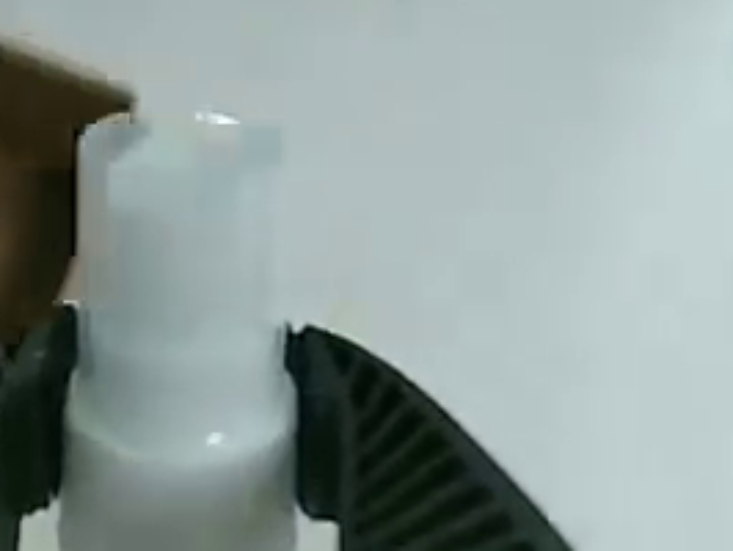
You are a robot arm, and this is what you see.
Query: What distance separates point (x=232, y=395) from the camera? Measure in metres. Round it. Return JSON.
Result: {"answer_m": 0.12}
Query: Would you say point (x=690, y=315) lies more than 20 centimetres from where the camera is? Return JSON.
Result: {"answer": true}
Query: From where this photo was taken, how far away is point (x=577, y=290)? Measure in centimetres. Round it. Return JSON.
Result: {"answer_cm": 44}
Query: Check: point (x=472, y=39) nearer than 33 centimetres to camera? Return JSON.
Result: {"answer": false}
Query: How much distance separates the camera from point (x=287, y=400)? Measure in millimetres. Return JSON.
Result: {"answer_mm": 131}
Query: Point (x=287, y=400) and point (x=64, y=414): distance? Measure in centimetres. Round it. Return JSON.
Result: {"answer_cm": 2}
